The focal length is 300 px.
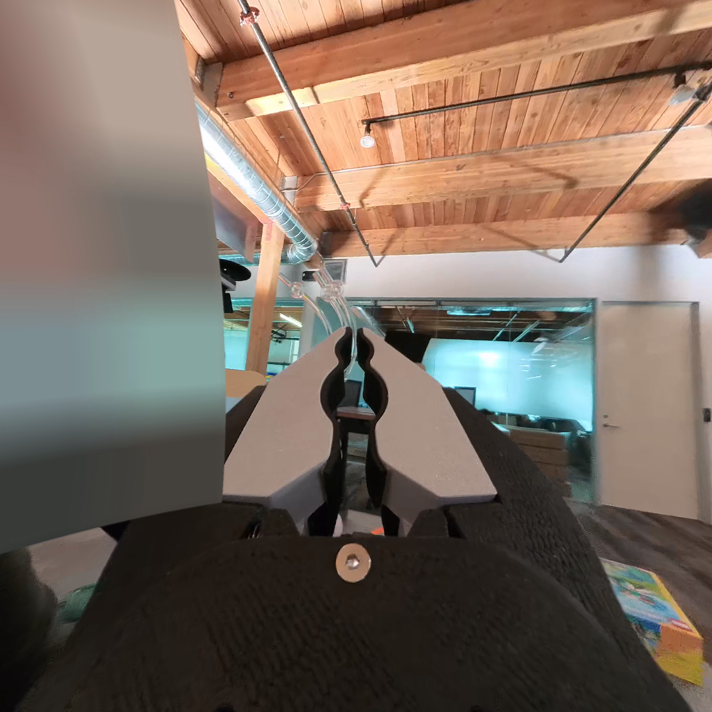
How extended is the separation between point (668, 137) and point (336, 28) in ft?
7.674

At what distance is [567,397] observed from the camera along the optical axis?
3671 millimetres

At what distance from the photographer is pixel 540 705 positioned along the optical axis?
0.121 ft

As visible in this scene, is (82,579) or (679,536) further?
(679,536)

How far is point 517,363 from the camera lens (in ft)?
12.637

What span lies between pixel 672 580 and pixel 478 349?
2607mm

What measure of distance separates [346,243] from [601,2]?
3348mm

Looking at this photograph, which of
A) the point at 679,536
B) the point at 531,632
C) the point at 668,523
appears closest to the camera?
the point at 531,632

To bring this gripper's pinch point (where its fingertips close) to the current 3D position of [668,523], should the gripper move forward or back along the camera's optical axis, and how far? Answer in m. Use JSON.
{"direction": "forward", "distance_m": 2.874}

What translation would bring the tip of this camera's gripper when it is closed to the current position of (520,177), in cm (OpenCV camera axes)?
(154.9, -166.4, 265.4)

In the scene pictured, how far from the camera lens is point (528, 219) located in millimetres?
3886

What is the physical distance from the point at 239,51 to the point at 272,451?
3.259 m

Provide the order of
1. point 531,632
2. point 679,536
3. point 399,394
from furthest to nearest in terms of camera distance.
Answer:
1. point 679,536
2. point 399,394
3. point 531,632

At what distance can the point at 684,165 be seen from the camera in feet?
8.083

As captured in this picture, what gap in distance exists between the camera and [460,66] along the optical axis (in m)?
1.845

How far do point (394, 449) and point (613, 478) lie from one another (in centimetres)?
466.1

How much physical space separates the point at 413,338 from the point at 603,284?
10.877 ft

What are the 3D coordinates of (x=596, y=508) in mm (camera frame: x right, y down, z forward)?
(2604, 1659, 3240)

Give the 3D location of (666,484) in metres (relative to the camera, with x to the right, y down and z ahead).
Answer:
(3.414, 1.410, 3.288)

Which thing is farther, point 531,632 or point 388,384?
point 388,384

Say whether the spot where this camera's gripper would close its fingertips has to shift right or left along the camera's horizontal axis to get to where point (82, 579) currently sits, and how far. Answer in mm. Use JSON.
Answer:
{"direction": "left", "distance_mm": 445}

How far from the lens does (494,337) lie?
4.018 m

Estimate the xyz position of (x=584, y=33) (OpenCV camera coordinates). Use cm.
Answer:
(124.2, -175.4, 162.5)

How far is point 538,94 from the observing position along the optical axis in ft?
7.456

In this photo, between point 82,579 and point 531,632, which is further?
point 82,579

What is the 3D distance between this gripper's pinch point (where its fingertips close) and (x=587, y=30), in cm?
259.3

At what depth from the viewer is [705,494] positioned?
3142 millimetres
